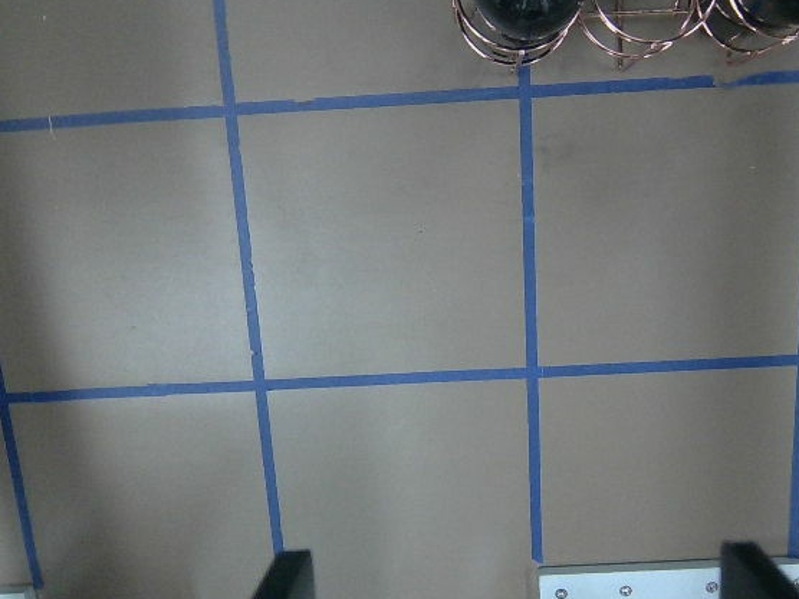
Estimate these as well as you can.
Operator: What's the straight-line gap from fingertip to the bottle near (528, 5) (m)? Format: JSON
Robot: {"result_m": 0.319}
